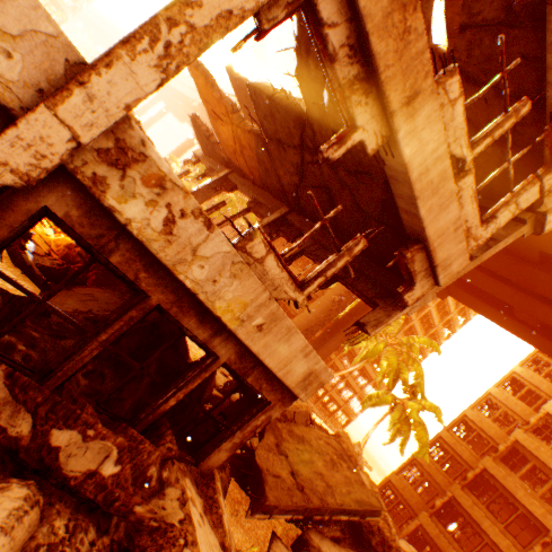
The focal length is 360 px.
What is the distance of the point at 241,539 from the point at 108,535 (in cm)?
381

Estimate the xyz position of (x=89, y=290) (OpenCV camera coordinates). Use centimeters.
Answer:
(-370, 30, 708)

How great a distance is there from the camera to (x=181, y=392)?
4828 millimetres

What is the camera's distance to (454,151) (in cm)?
502

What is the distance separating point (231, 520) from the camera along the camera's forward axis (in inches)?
257

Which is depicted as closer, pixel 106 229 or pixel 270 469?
pixel 106 229

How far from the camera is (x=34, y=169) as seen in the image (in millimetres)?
2826

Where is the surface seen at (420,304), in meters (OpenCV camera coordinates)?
(2.75, 0.55, 6.96)

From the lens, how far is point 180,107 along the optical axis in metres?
73.7

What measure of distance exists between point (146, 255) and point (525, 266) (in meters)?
21.3

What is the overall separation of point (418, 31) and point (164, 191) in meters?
3.12

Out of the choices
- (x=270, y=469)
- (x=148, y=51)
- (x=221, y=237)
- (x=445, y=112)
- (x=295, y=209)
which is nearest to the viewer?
(x=148, y=51)

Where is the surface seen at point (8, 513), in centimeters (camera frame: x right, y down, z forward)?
(-213, 189, 278)

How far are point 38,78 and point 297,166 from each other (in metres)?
6.35

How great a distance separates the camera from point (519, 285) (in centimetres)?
2128

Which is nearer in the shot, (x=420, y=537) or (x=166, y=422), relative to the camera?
(x=166, y=422)

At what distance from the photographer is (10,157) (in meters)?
2.72

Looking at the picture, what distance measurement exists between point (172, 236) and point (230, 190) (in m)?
10.4

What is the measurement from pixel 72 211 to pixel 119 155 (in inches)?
27.2

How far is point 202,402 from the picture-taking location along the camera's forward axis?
6.50m

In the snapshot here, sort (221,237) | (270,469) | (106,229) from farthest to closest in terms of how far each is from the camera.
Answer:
(270,469) > (221,237) > (106,229)

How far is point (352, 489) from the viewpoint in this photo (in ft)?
27.6

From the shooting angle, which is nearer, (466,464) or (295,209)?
(295,209)
